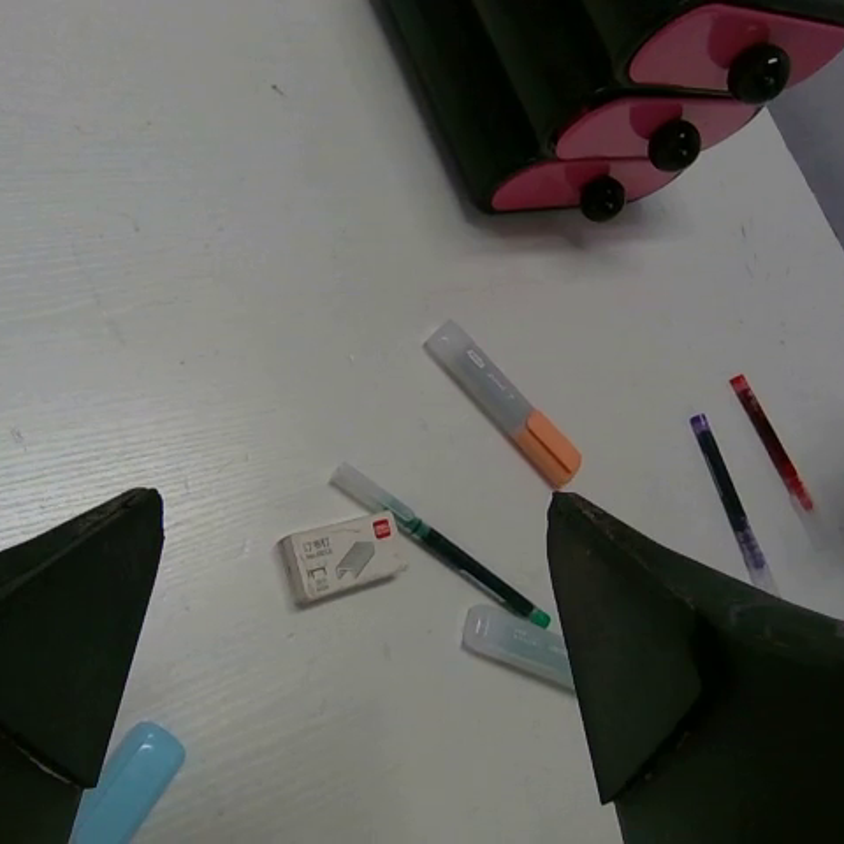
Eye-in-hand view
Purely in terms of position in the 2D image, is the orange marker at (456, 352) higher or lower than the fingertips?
higher
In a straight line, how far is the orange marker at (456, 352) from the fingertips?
roughly 260 millimetres
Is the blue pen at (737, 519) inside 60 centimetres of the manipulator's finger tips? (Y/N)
Y
